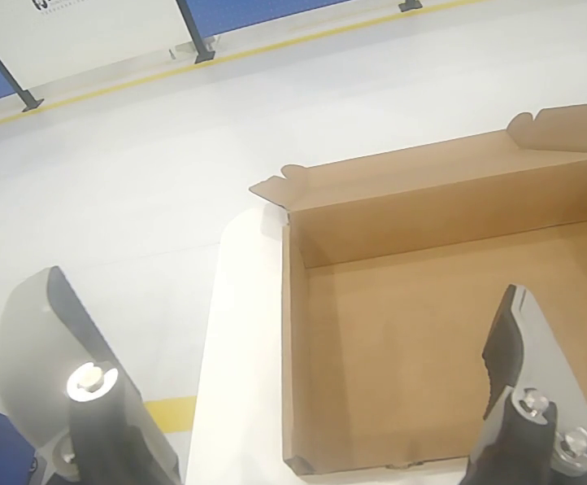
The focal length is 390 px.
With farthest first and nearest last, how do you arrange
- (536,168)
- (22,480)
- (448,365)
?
(22,480) → (536,168) → (448,365)

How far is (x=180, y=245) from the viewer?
1.694 meters

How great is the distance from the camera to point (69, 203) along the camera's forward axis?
2.154 meters

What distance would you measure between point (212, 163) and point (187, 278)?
74.9cm

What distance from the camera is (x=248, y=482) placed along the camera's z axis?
0.938 ft

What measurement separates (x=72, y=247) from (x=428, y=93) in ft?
6.286

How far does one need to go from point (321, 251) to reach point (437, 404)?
185mm

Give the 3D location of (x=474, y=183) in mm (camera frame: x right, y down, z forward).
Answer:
(170, -56, 359)

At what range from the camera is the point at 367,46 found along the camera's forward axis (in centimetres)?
256.5

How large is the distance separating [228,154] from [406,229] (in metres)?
1.816

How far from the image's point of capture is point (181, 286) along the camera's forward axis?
1529 mm

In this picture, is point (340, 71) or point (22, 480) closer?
point (22, 480)

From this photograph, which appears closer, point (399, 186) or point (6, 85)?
point (399, 186)

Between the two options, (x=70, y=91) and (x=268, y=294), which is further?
(x=70, y=91)

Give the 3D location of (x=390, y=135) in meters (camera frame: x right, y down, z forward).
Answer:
(0.461, -0.505, 1.851)

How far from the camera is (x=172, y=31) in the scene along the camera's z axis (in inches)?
118.40

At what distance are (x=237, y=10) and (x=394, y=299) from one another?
308.5cm

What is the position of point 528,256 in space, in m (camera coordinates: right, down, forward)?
(0.227, 0.013, 0.359)

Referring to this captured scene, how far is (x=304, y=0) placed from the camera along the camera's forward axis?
282.2 cm

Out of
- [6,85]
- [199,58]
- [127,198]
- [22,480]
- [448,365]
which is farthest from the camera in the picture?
[6,85]

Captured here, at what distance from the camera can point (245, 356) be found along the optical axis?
0.362 m

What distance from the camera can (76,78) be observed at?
3.343 meters

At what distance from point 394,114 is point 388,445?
1.913 m
